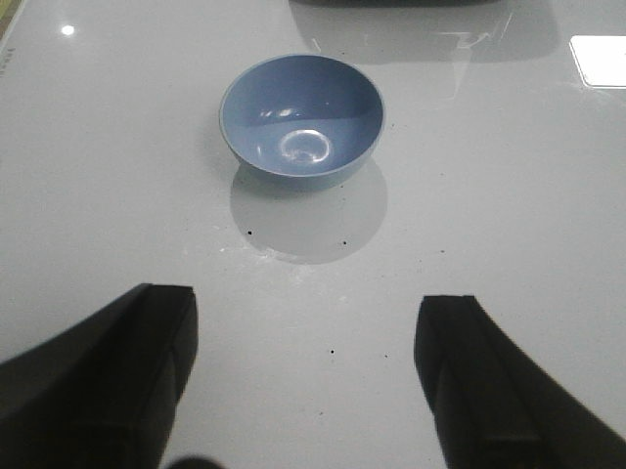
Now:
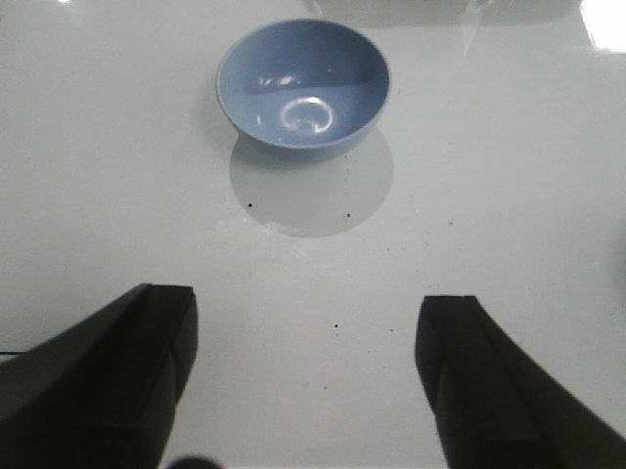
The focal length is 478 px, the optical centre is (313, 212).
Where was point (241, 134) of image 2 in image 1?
[242, 163]
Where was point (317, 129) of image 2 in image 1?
[314, 159]
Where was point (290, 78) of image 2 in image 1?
[290, 111]
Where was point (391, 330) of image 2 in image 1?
[385, 356]
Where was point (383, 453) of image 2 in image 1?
out of view
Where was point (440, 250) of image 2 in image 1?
[433, 277]
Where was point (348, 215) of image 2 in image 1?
[344, 243]
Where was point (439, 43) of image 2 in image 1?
[432, 79]
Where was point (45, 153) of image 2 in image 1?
[51, 181]
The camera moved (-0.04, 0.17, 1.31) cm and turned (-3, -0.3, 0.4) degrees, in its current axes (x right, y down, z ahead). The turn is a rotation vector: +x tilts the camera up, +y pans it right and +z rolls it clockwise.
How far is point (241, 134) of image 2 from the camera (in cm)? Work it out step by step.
In image 1: (242, 163)
Lens distortion: small
With the camera's turn undone = (242, 163) rotated by (3, 0.3, -0.4) degrees = (244, 138)
Disparity in y = 138 − 134 = 4 px, too small to triangulate
Depth ≈ 35.9 cm
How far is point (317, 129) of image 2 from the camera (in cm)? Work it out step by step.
In image 1: (314, 159)
Lens distortion: small
With the camera's turn undone = (314, 159) rotated by (3, 0.3, -0.4) degrees = (316, 133)
Disparity in y = 133 − 129 = 4 px, too small to triangulate
Depth ≈ 41.1 cm
